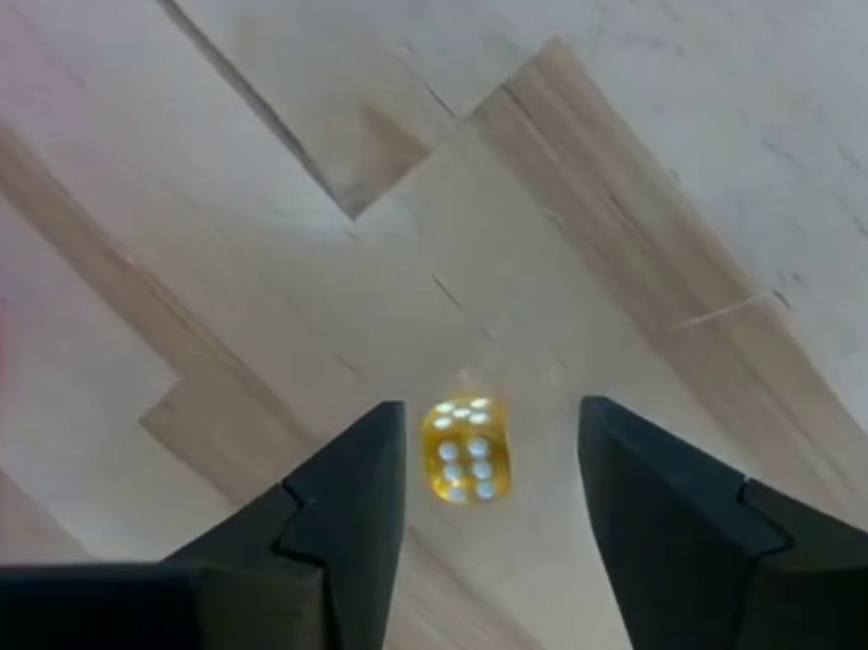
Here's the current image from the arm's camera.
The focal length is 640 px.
**Sideways move to line up with the small yellow die, please. In centimetres, please.**
0.6 cm left

